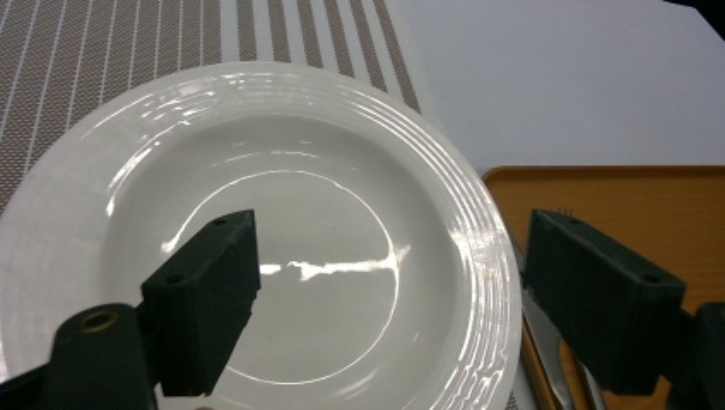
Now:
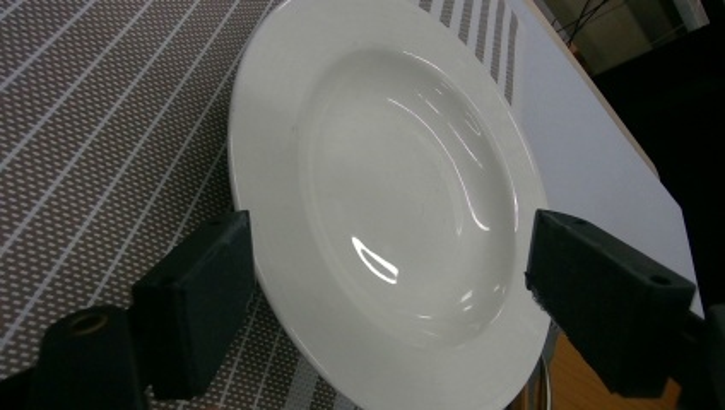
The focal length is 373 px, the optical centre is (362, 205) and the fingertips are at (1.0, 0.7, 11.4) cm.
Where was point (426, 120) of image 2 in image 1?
[310, 169]
